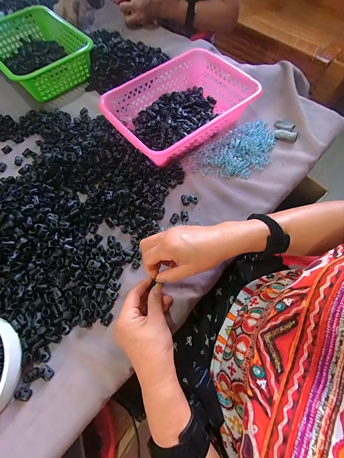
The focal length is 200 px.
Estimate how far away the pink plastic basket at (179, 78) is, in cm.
46.8
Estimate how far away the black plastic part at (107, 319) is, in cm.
32.2
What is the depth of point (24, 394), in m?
0.283
